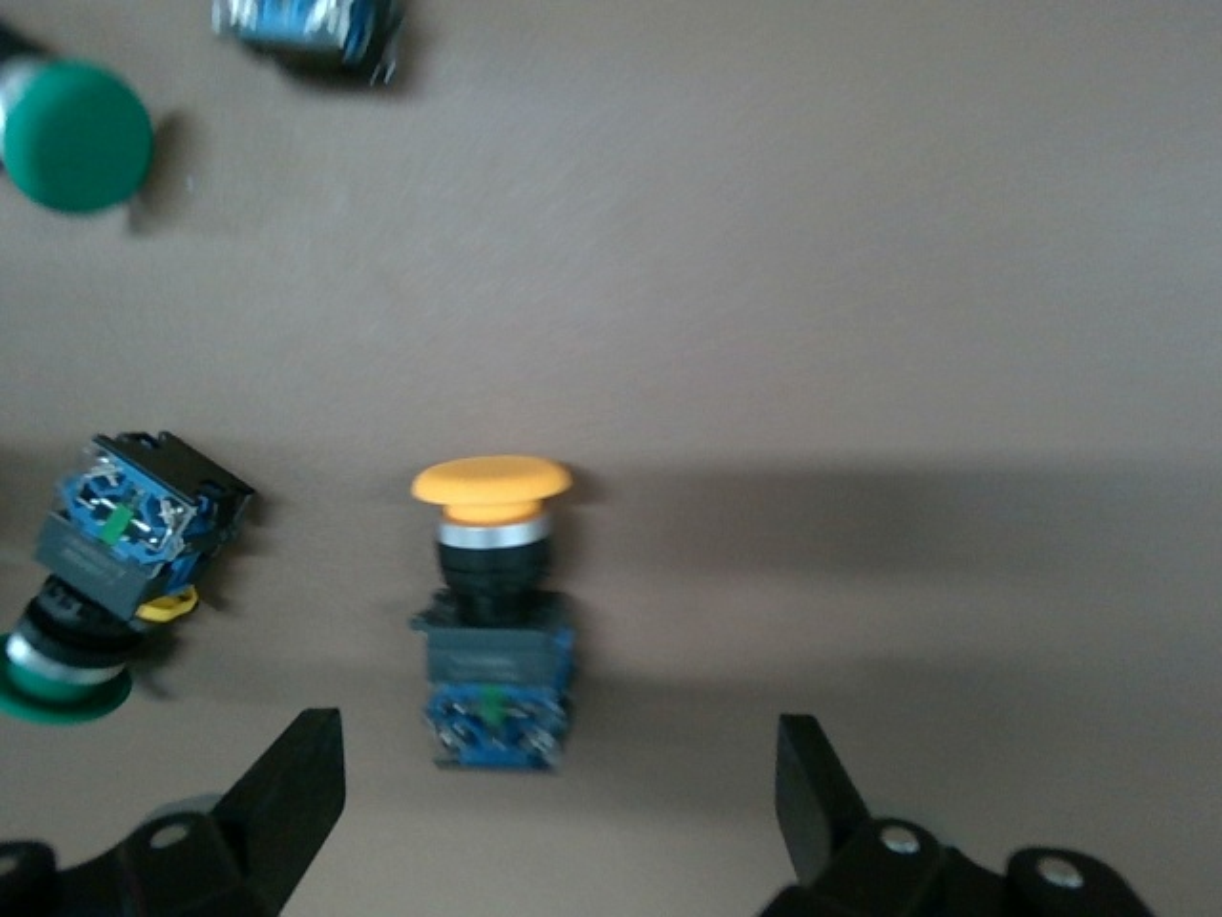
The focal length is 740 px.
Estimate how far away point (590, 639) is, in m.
0.218
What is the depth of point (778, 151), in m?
0.195
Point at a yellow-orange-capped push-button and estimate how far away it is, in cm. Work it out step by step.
Location: (489, 488)
Edges: (413, 490), (566, 490)
Apparent size = 566 - 413 = 153 px
Actual size: about 3.9 cm
Distance from the camera = focal length * actual size / apparent size = 740 * 3.9 / 153 = 18.9 cm
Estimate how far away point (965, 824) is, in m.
0.214
